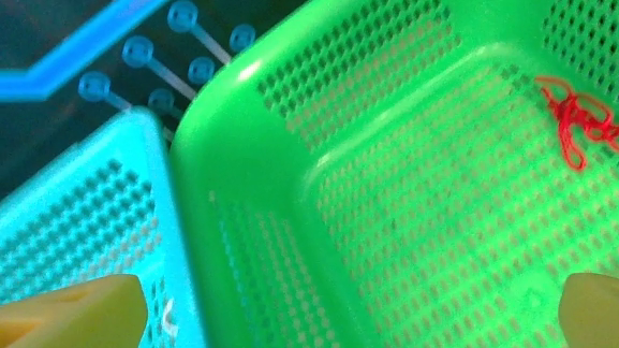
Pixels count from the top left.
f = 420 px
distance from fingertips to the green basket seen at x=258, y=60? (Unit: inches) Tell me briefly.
My estimate: 7.5 inches.
